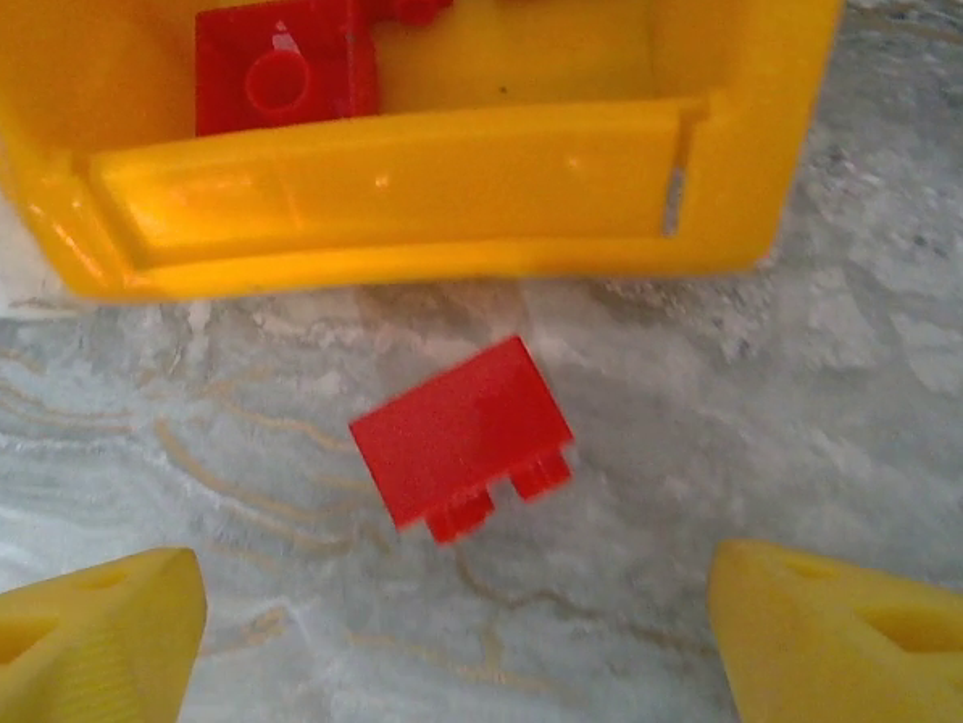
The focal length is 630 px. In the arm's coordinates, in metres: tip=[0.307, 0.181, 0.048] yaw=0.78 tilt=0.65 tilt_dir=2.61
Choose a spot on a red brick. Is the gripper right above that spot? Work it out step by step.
Red brick: pixel (458, 431)
Spot straight below the gripper: (487, 543)
Offset right in the image ≈ 0.000 m
Offset up in the image ≈ 0.021 m
Image right, in the arm's axes = (cos(yaw), sin(yaw)) = (cos(0.78), sin(0.78)) = (0.711, 0.703)
Image up, in the arm's axes = (-sin(yaw), cos(yaw)) = (-0.703, 0.711)
Move = offset right * image right + offset up * image up = 0.000 * (0.711, 0.703) + 0.021 * (-0.703, 0.711) = (-0.015, 0.015) m
New position = tip + move = (0.307, 0.181) + (-0.015, 0.015) = (0.292, 0.196) m
Length of the move = sqrt((-0.015)^2 + 0.015^2) = 0.021 m
Lined up (within 0.02 m)? 0.021 >= 0.02, so no
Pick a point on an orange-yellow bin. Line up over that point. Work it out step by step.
Orange-yellow bin: pixel (397, 192)
Spot straight below the gripper: (487, 543)
Offset right in the image ≈ -0.007 m
Offset up in the image ≈ 0.057 m
Image right, in the arm's axes = (cos(yaw), sin(yaw)) = (cos(0.78), sin(0.78)) = (0.711, 0.703)
Image up, in the arm's axes = (-sin(yaw), cos(yaw)) = (-0.703, 0.711)
Move = offset right * image right + offset up * image up = -0.007 * (0.711, 0.703) + 0.057 * (-0.703, 0.711) = (-0.045, 0.036) m
New position = tip + move = (0.307, 0.181) + (-0.045, 0.036) = (0.262, 0.217) m
Length of the move = sqrt((-0.045)^2 + 0.036^2) = 0.058 m
Already lined up (within 0.02 m)? 0.058 >= 0.02, so no
